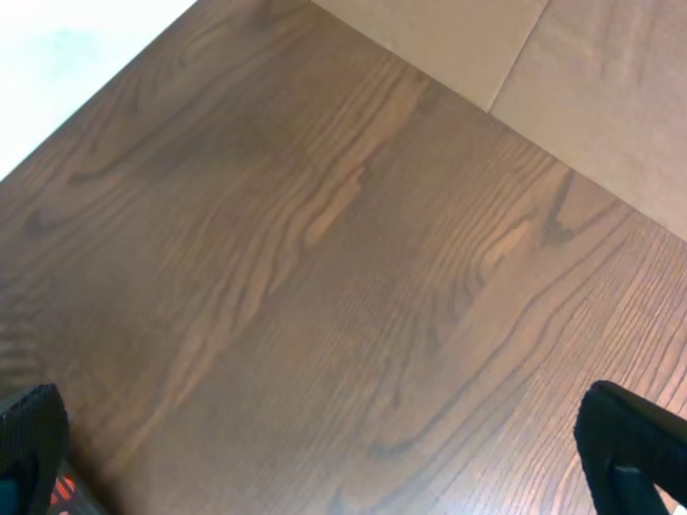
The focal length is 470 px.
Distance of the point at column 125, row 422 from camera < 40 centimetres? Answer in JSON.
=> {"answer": false}
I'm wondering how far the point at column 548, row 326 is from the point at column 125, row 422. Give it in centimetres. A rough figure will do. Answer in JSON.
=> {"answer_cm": 47}
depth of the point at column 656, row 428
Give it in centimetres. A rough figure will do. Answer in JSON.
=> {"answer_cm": 8}
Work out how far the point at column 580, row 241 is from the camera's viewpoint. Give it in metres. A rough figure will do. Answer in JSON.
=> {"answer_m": 0.55}
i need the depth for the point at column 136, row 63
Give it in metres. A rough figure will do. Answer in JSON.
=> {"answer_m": 0.60}
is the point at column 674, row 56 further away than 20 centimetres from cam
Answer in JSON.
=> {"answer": true}
